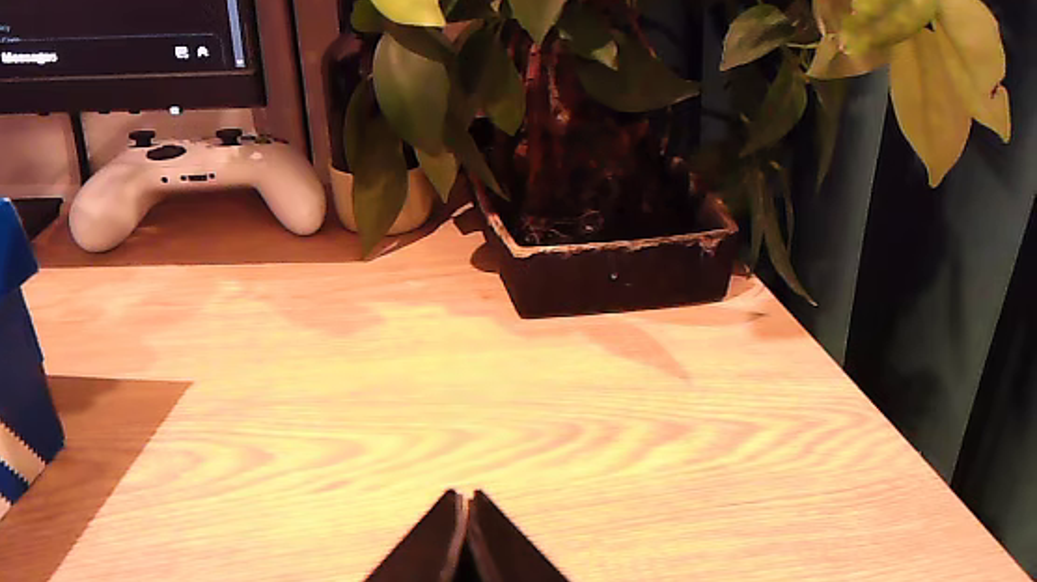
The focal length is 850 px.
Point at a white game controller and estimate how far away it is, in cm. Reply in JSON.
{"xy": [148, 172], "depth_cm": 54.9}
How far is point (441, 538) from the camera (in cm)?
11.2
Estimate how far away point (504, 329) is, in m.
0.45
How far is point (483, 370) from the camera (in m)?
0.41
